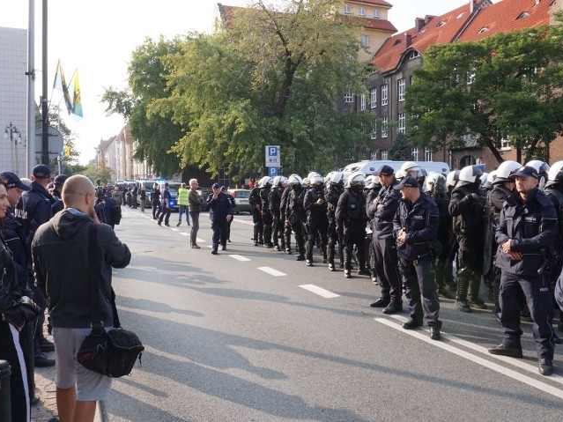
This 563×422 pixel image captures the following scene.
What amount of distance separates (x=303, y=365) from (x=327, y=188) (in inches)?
269

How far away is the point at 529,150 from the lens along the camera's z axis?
31.3 m

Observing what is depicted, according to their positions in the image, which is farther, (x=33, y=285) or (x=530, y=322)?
(x=530, y=322)

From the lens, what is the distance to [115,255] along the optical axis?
3566mm

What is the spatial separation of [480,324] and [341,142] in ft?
82.5

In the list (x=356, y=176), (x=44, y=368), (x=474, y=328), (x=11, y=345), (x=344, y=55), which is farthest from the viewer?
(x=344, y=55)

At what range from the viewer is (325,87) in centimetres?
3128

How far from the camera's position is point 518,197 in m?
5.78

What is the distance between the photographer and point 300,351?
19.8ft

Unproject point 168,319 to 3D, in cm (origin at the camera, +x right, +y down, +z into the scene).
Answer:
(-148, 143, 753)

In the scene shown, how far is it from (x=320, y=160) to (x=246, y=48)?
22.6ft

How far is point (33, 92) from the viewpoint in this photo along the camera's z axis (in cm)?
1241

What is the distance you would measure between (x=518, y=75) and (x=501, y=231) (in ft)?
98.0

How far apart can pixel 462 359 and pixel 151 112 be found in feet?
114

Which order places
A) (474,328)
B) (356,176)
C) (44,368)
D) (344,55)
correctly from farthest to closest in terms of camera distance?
(344,55) > (356,176) > (474,328) > (44,368)

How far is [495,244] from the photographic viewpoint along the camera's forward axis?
7708 mm

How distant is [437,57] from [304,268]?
26.6 meters

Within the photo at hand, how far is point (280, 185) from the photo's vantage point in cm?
1578

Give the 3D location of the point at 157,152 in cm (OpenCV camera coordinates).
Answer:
(-1033, -483, 4754)

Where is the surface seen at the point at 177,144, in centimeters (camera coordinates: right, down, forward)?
(-651, -414, 3583)

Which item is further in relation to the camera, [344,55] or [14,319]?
[344,55]

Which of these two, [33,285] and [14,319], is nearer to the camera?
[14,319]

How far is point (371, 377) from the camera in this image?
17.1ft
